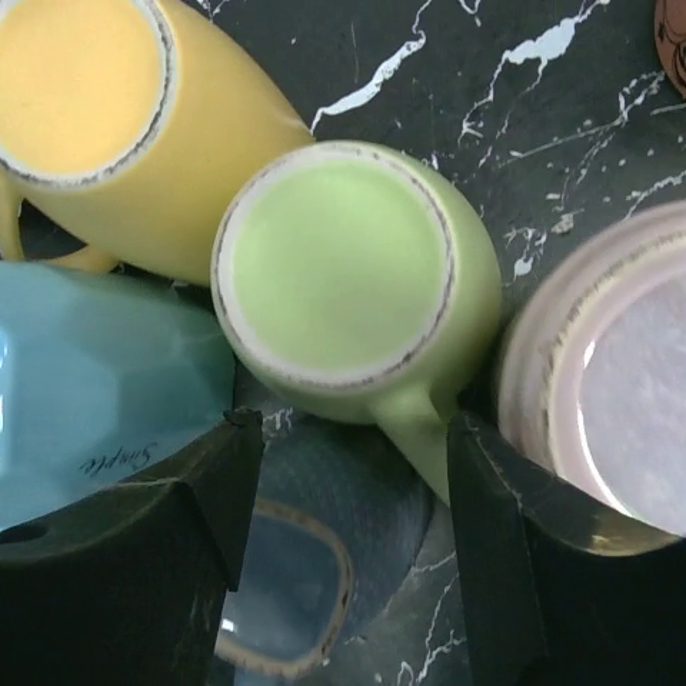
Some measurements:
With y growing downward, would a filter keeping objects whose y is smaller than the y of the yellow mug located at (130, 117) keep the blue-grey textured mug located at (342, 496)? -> No.
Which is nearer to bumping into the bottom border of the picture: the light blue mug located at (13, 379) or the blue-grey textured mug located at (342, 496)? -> The blue-grey textured mug.
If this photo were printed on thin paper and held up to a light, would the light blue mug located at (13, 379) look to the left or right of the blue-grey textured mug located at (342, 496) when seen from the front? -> Left.
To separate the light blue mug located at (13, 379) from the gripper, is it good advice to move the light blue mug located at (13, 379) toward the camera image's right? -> No.
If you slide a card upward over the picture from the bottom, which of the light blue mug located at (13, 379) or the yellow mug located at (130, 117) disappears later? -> The yellow mug.
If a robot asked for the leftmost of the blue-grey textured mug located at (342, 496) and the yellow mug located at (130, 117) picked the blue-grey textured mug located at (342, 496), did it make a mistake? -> Yes.
